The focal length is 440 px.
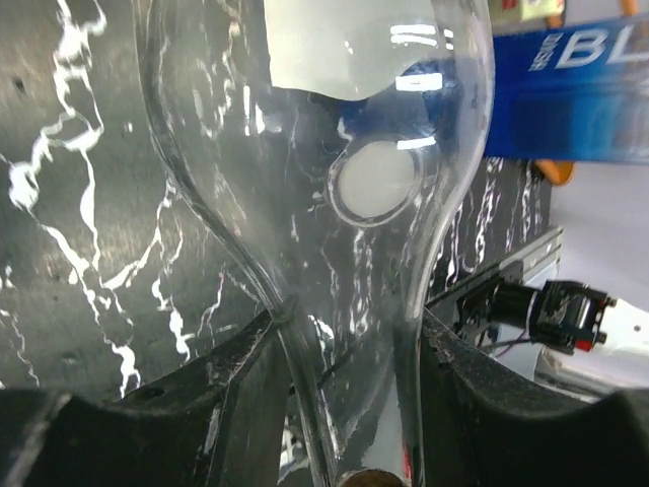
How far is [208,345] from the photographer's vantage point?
10.8 centimetres

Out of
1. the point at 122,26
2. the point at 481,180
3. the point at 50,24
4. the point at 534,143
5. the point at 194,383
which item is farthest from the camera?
the point at 481,180

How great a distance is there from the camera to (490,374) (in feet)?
0.270

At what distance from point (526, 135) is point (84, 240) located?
25.7 centimetres

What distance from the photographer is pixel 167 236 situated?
0.868 feet

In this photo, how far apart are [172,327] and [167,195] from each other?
0.266ft

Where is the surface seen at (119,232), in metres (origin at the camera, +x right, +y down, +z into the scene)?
(-0.111, -0.006, 0.245)

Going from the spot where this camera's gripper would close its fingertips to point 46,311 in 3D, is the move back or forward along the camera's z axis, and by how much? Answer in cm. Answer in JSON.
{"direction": "forward", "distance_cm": 7.7}

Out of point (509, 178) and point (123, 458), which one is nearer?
point (123, 458)

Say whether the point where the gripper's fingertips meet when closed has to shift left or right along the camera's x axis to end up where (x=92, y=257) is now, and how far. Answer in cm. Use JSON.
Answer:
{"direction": "left", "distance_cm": 13.0}

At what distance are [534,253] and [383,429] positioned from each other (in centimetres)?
69.3

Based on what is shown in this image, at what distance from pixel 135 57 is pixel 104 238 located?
0.097 meters

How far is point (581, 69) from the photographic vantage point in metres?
0.221

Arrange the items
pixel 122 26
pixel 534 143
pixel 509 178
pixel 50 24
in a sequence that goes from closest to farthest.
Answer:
pixel 50 24, pixel 122 26, pixel 534 143, pixel 509 178

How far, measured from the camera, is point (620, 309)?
1.619 feet

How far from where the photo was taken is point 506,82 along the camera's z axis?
0.829 ft

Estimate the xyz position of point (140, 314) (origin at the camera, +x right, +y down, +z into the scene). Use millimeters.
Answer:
(-106, 41, 260)

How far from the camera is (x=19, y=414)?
1.98 inches

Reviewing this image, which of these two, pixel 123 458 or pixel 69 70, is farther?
pixel 69 70

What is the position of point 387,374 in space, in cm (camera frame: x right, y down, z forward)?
(1.6, 3.4, 11.2)

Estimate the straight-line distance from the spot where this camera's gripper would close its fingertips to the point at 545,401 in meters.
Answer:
0.082

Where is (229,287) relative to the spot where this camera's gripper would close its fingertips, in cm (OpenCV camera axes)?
(-7.2, 1.1, 15.2)

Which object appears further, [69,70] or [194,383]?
[69,70]

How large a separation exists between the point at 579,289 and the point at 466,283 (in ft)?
0.452

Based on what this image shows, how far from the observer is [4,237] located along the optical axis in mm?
210

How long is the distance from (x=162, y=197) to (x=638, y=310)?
52.8cm

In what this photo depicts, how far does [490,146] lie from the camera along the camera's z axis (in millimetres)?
284
